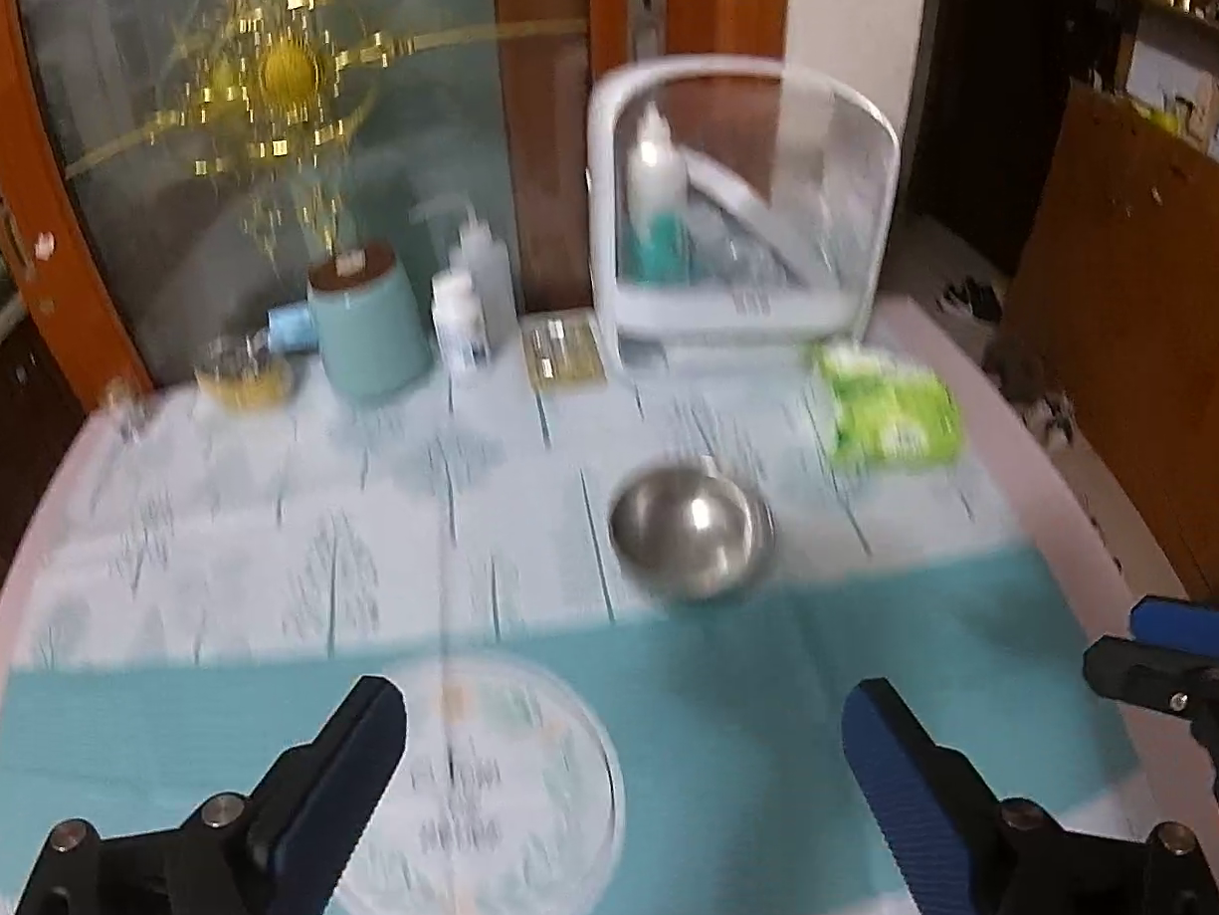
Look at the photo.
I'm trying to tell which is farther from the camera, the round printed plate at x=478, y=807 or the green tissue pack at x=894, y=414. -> The green tissue pack.
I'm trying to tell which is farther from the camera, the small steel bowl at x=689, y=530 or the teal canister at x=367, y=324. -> The teal canister.
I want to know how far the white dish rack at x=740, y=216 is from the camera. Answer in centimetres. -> 43 cm.
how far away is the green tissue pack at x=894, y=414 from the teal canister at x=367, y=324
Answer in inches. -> 19 in.
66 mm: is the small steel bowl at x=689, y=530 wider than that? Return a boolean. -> True
